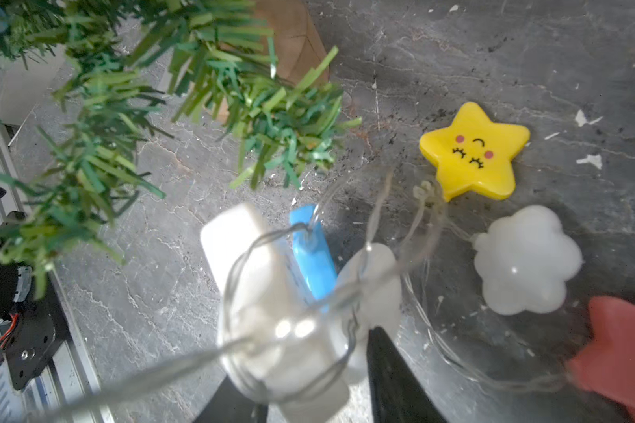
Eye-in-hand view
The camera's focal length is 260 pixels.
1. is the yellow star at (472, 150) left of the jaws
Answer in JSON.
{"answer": false}
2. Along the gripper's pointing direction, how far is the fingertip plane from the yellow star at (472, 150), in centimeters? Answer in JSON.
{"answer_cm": 8.9}
